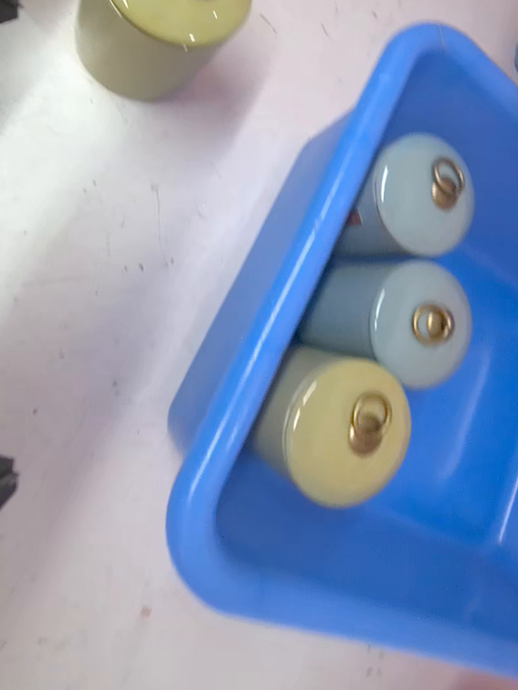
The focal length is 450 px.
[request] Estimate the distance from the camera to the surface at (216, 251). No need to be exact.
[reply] 32 centimetres
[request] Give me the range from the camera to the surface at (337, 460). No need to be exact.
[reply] 27 centimetres
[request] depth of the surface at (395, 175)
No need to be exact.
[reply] 27 centimetres
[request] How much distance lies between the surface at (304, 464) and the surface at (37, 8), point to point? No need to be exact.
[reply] 31 centimetres
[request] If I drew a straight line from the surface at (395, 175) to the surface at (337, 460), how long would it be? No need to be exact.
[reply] 17 centimetres
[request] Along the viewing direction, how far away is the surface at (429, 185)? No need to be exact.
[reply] 27 centimetres
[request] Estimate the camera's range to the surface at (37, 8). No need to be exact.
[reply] 24 centimetres
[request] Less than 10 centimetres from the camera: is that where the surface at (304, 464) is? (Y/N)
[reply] N
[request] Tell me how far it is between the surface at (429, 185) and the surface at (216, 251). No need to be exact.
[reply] 14 centimetres
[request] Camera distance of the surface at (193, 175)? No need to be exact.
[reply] 30 centimetres
